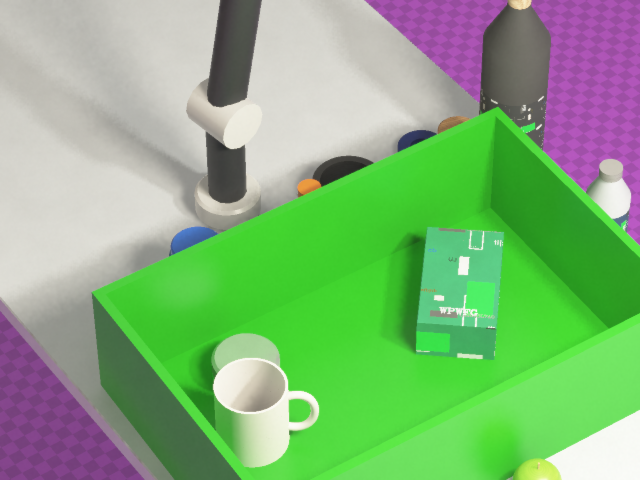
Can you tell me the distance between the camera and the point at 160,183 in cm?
354.1

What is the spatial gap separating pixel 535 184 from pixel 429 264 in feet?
0.562

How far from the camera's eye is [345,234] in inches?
132.24

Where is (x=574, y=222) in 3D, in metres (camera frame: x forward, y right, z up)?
(3.312, 0.320, 0.022)

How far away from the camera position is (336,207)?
3.314m

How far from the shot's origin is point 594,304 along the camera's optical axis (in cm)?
335.4

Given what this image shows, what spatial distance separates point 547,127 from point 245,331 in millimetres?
1327

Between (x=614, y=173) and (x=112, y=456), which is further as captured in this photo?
(x=112, y=456)

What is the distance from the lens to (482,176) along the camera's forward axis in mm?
3447

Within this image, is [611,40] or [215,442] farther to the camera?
[611,40]

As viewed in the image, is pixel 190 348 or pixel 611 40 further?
pixel 611 40

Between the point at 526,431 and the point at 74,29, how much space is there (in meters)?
1.014

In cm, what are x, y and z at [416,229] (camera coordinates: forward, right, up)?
(343.8, 12.6, 1.4)

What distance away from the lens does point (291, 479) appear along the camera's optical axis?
3178 mm

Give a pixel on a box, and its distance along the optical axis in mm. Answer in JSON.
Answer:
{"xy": [459, 293], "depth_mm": 3308}

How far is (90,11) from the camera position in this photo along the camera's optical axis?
3.789 m

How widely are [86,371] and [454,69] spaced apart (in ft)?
4.977

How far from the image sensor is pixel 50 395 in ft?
13.522
